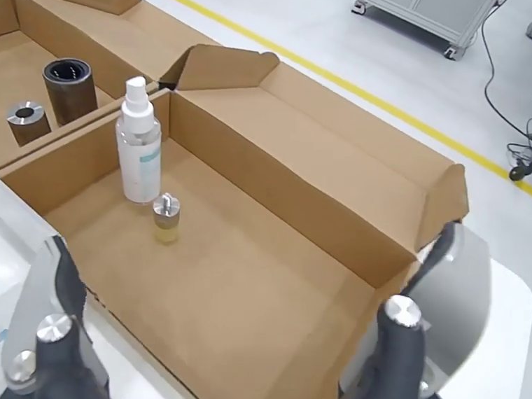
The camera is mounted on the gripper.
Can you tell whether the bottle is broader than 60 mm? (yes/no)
no

